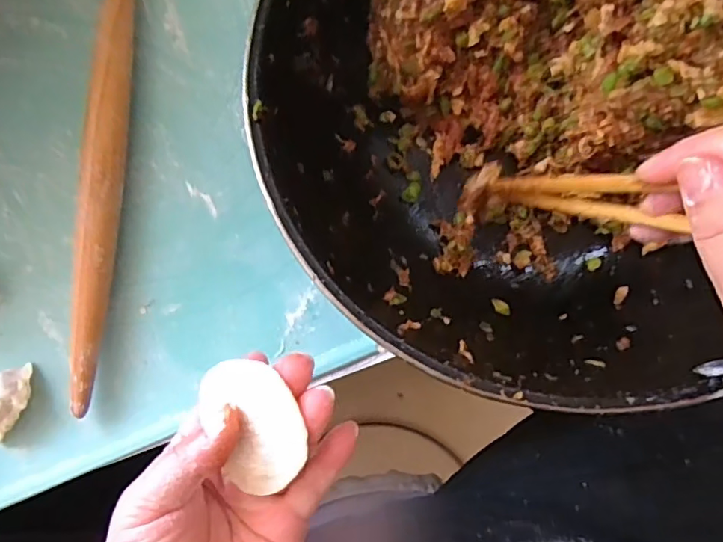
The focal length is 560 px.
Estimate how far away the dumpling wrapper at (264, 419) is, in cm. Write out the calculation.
Endpoints: (254, 359), (254, 496)
Real span ≈ 5.4 cm
Span in pixels = 496 − 359 = 137 px
Depth = focal length × real span / span in pixels = 560 × 5.4 / 137 = 22.1 cm
